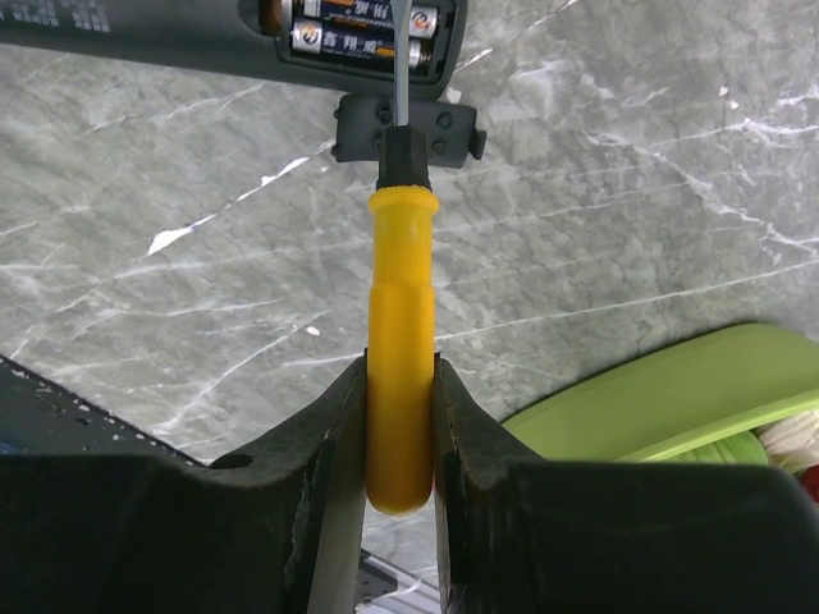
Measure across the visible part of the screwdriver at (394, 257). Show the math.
Physical size: about 1.4 cm
Edges: (374, 257), (431, 258)
Apparent size = sqrt((431 - 374)^2 + (258 - 257)^2) = 57 px
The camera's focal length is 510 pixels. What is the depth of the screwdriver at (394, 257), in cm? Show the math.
Depth = focal length * physical size / apparent size = 510 * 1.4 / 57 = 12.5 cm
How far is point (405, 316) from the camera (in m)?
0.12
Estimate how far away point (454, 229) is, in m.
0.25
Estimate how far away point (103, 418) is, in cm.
29.6
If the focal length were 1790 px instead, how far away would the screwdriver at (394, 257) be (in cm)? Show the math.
Depth = focal length * physical size / apparent size = 1790 * 1.4 / 57 = 44.0 cm
